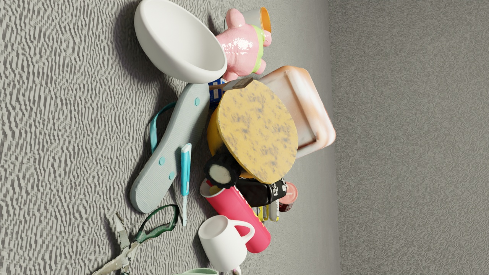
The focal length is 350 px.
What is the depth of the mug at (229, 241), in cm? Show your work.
Edge pixels: (236, 220), (219, 271)
Real size across the view ≈ 11.3 cm
Apparent size = √((236 - 219)² + (271 - 220)²) = 54 px
Distance from the camera = focal length · real size / apparent size = 350 · 11.3 / 54 = 73.2 cm
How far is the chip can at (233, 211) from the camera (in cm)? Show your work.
Edge pixels: (205, 178), (264, 249)
Real size across the view ≈ 20.9 cm
Apparent size = √((264 - 205)² + (249 - 178)²) = 92 px
Distance from the camera = focal length · real size / apparent size = 350 · 20.9 / 92 = 79.5 cm
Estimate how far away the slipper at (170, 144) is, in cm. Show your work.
Edge pixels: (207, 84), (139, 211)
Real size across the view ≈ 25.7 cm
Apparent size = √((207 - 139)² + (211 - 84)²) = 144 px
Distance from the camera = focal length · real size / apparent size = 350 · 25.7 / 144 = 62.5 cm
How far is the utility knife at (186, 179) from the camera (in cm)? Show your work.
Edge pixels: (188, 143), (182, 225)
Real size across the view ≈ 15.1 cm
Apparent size = √((188 - 182)² + (225 - 143)²) = 82 px
Distance from the camera = focal length · real size / apparent size = 350 · 15.1 / 82 = 64.5 cm
